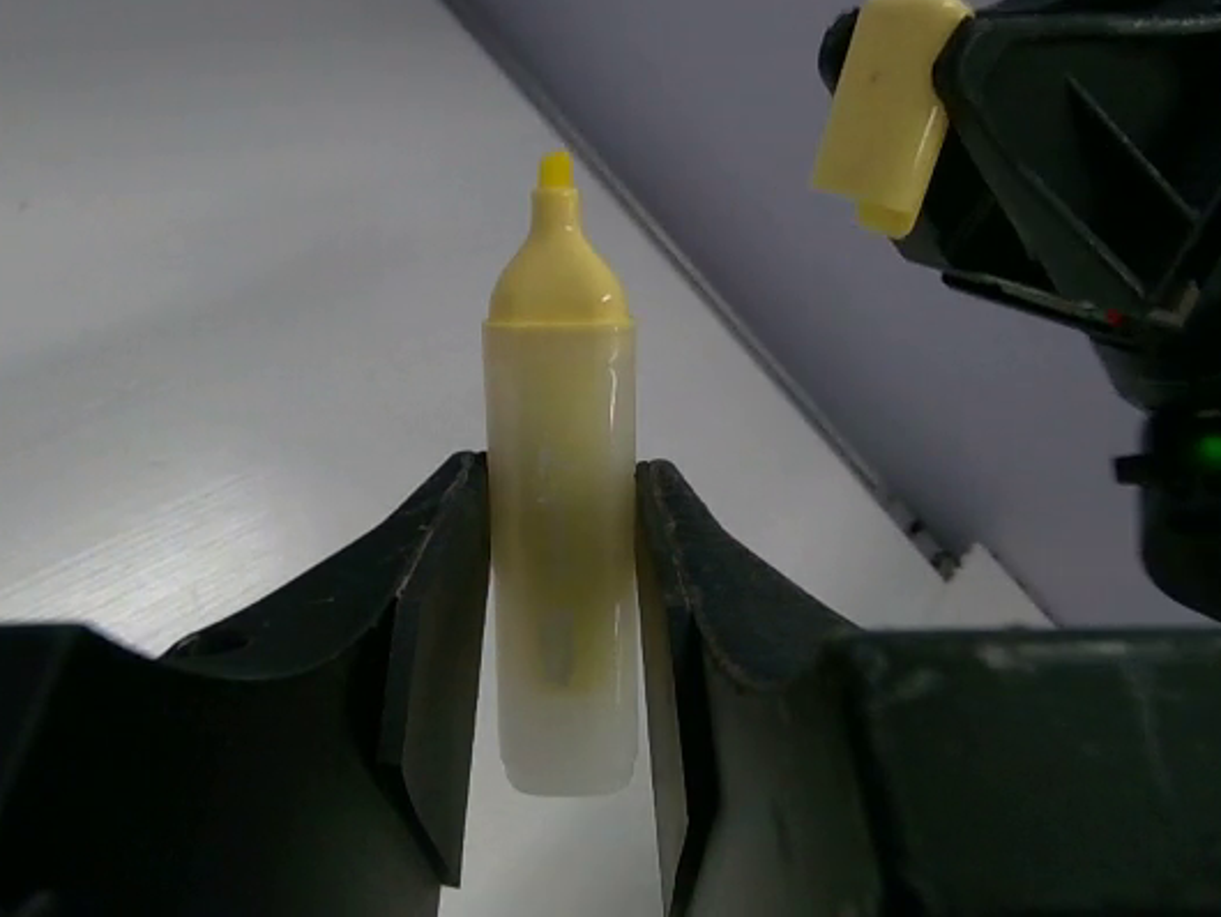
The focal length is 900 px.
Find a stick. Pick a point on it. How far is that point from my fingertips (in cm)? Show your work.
Where the fingertips would meet: at (563, 475), depth ≈ 14.9 cm
Stick: at (558, 503), depth ≈ 14.3 cm
Ahead = object depth − fingertip depth = 14.3 − 14.9 = -0.6 cm
Right of the fingertips ≈ 0.0 cm
Down from the fingertips ≈ 0.4 cm
Total distance = √(ahead² + right² + down²) = √((-0.6)² + 0.0² + 0.4²) = 0.7 cm
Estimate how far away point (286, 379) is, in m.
0.48
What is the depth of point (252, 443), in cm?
45.3
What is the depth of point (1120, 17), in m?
0.18
